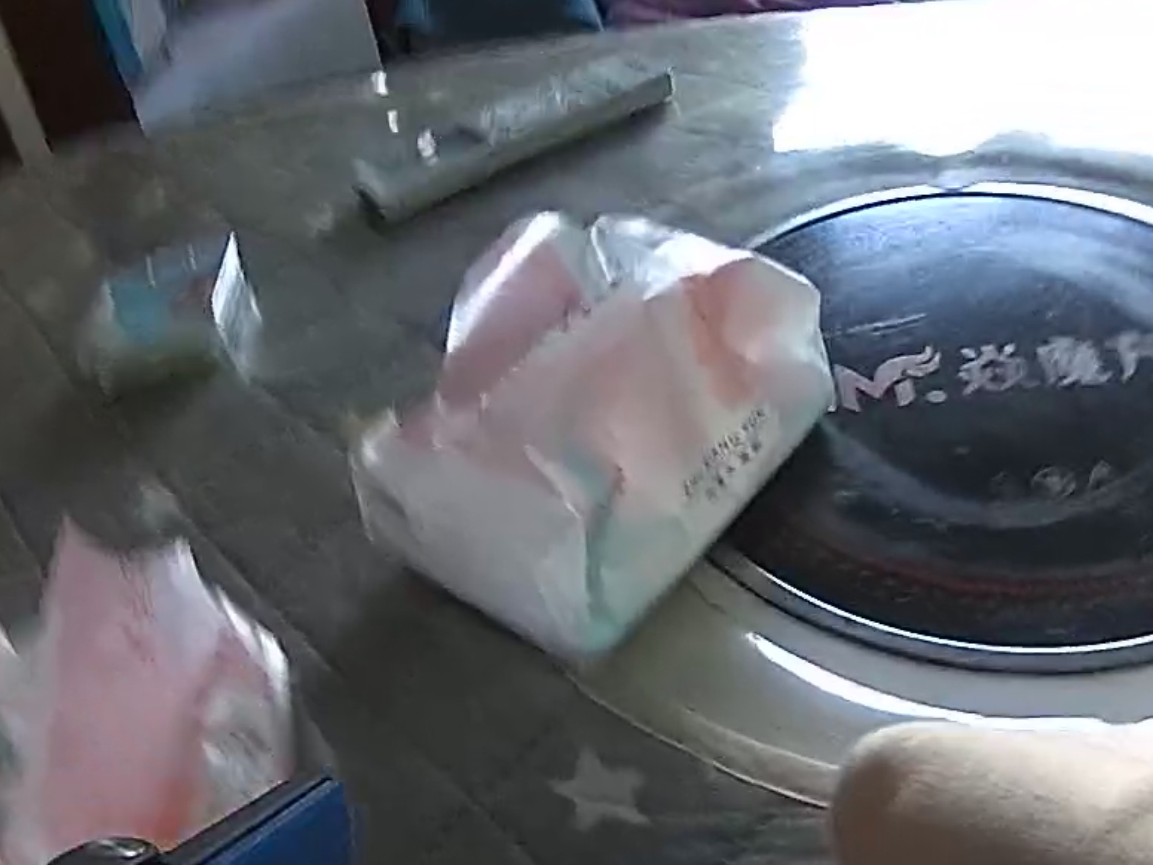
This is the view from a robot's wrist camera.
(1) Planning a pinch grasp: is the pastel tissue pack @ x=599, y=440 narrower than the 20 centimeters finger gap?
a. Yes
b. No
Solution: a
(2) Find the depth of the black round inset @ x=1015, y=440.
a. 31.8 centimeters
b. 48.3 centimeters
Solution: a
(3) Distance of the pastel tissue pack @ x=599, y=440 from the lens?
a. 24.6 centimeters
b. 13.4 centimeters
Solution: a
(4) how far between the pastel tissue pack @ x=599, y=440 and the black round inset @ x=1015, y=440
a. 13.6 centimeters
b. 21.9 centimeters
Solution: a
